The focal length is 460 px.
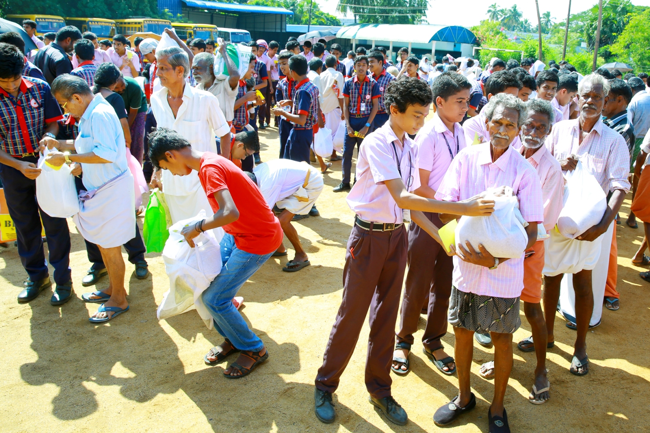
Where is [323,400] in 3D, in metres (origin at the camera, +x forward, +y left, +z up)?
(2.85, 0.01, -1.14)

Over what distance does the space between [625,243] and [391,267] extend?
190 inches

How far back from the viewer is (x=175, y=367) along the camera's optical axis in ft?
10.9

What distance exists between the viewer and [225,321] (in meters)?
3.11

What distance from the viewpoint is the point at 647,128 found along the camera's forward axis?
6453 mm

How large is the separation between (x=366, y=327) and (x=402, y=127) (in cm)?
193

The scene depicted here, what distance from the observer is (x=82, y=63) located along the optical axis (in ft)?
20.4

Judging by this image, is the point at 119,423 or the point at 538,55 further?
the point at 538,55

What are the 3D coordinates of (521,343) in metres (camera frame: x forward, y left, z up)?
(3.60, -1.54, -0.99)

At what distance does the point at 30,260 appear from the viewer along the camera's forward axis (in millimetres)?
4219

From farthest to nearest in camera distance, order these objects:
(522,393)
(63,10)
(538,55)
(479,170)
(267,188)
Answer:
(63,10) → (538,55) → (267,188) → (522,393) → (479,170)

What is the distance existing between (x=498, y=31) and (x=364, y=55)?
149 ft

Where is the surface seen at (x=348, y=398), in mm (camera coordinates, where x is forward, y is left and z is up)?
(3016, -152, -1193)

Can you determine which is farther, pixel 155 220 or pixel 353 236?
pixel 155 220

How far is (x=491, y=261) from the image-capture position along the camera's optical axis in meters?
2.33

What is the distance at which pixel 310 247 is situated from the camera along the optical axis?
5516 mm

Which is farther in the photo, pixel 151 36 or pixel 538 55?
pixel 538 55

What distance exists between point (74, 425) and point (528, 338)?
10.7ft

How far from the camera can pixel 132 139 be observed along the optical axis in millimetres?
6500

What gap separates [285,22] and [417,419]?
49.1 m

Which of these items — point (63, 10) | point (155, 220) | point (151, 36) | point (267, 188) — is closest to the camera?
point (155, 220)

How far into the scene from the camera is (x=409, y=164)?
106 inches

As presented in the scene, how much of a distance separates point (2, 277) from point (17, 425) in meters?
2.36
